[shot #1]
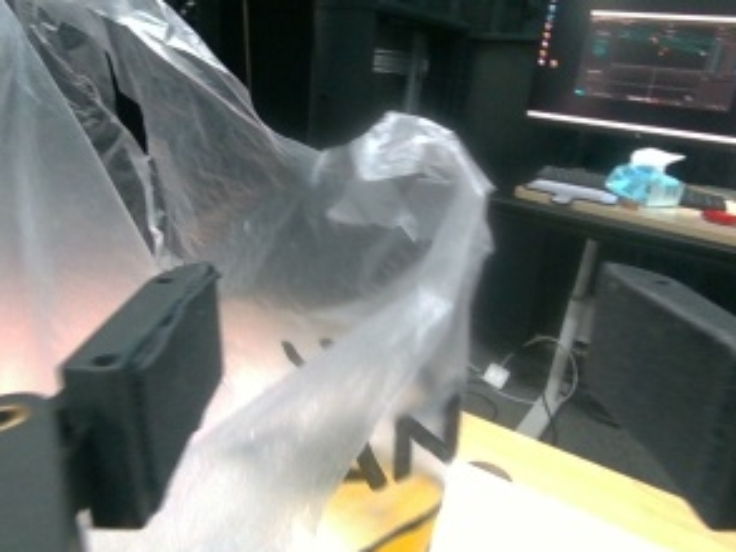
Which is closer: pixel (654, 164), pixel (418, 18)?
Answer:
Pixel (654, 164).
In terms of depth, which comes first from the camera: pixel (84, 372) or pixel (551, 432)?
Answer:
Pixel (84, 372).
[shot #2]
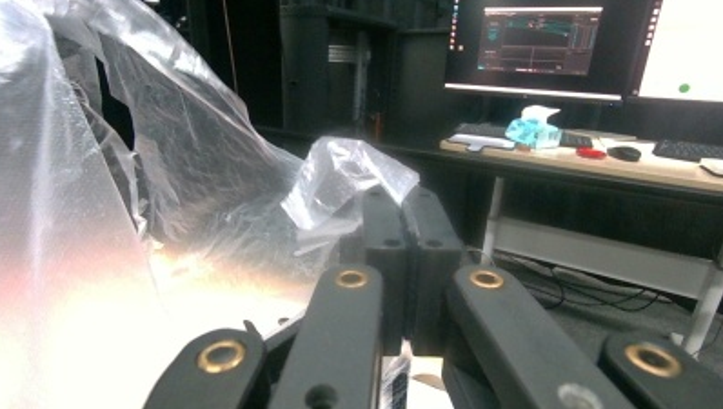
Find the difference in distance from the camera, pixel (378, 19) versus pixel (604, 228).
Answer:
0.3m.
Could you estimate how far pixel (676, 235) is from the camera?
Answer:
1.4m.
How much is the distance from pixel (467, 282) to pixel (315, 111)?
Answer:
1.6m.
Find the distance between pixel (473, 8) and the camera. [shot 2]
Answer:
1.4m.
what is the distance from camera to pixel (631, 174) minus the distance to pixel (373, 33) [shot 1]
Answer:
-0.3m.
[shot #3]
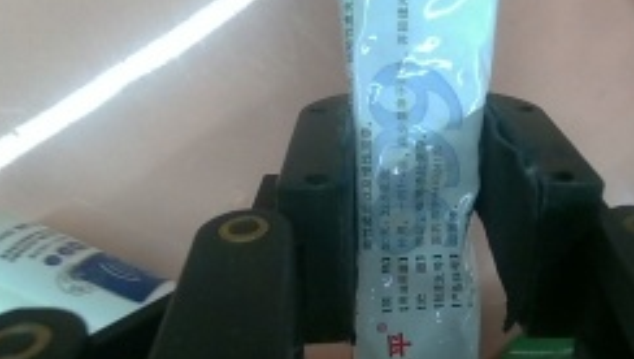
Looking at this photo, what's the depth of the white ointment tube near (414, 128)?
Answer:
0.1m.
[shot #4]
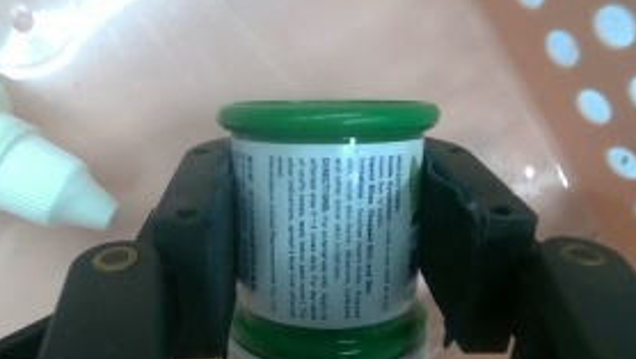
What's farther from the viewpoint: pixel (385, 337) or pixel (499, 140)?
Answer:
Pixel (499, 140).
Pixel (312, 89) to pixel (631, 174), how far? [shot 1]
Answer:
0.9m.
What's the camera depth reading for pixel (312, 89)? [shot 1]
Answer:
1.5m.
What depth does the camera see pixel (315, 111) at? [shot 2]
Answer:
1.6m.
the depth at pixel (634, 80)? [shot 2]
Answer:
1.2m.
